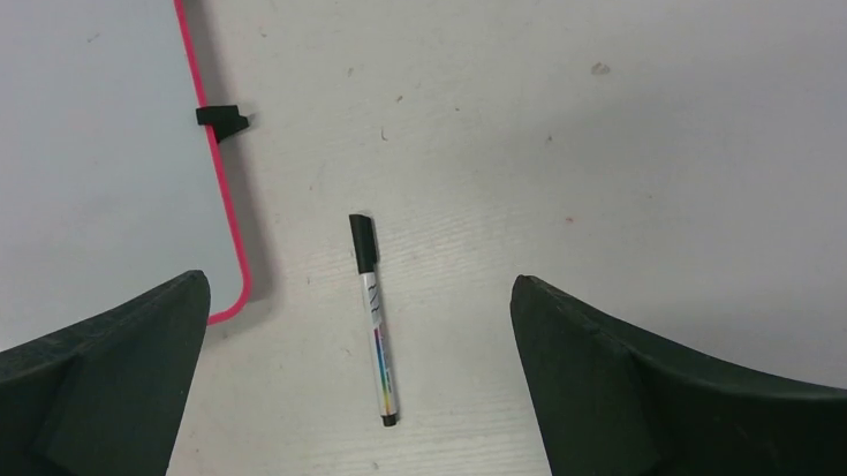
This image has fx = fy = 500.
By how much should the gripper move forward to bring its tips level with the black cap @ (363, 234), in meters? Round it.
Around 0.13 m to go.
